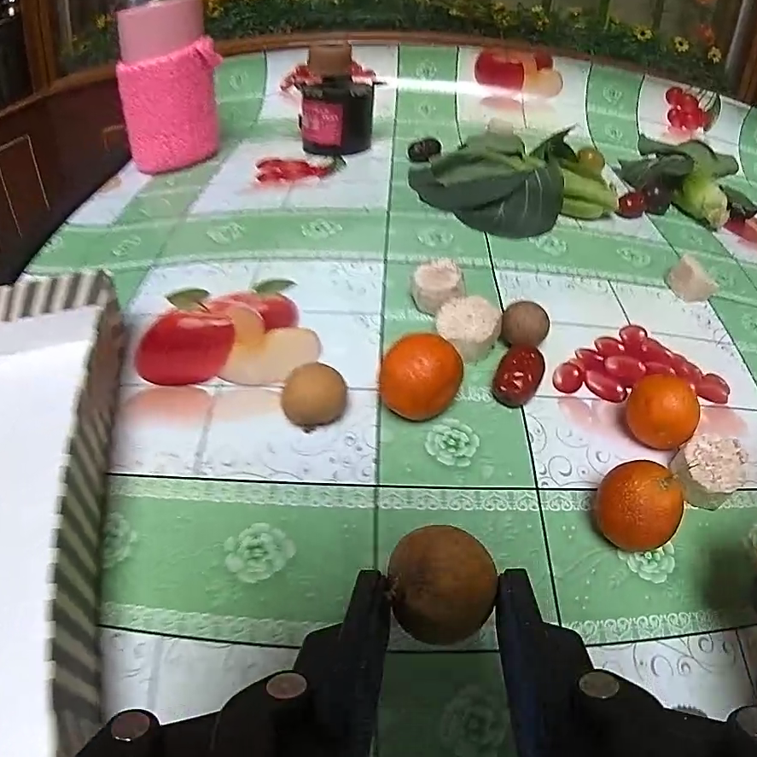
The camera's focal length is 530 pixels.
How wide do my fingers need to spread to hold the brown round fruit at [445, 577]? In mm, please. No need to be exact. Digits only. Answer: 24
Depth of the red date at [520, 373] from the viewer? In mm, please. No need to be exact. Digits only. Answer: 205
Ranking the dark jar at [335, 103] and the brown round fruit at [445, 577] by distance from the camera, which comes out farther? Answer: dark jar
